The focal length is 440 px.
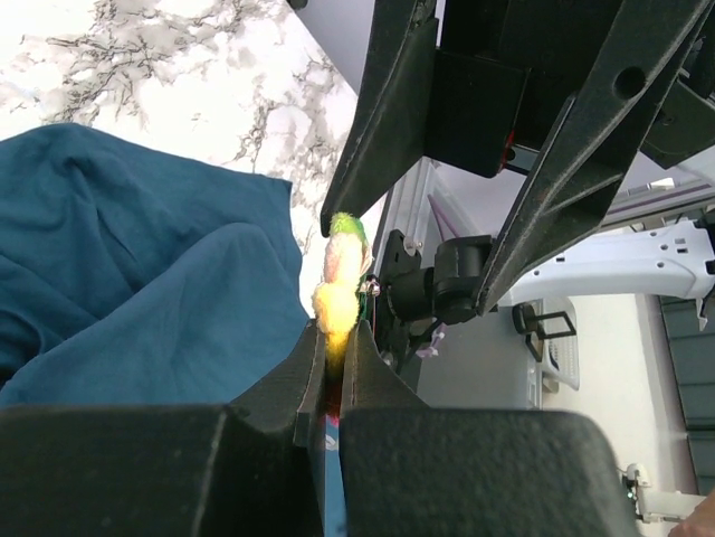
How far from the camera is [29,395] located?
17.3 centimetres

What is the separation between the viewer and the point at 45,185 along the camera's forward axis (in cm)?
28.0

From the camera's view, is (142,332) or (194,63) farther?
(194,63)

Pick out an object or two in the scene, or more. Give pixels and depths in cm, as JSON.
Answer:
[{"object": "brooch", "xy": [341, 293], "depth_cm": 12.8}]

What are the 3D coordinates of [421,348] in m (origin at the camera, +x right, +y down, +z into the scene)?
(0.083, 0.101, 0.599)

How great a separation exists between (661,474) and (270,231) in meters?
2.188

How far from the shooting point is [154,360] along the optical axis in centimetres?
24.1

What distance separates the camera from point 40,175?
0.918 ft

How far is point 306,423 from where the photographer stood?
0.069 metres

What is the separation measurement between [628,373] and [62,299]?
2425 mm

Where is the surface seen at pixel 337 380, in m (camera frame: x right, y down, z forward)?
(-0.006, 0.029, 0.119)

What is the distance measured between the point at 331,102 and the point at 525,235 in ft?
1.583

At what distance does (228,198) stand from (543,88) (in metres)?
0.299

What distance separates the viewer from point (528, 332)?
2.995 feet

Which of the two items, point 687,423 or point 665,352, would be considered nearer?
point 687,423

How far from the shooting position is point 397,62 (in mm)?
154

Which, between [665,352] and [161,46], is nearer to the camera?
[161,46]

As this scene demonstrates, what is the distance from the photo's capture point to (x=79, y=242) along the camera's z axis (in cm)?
28.5
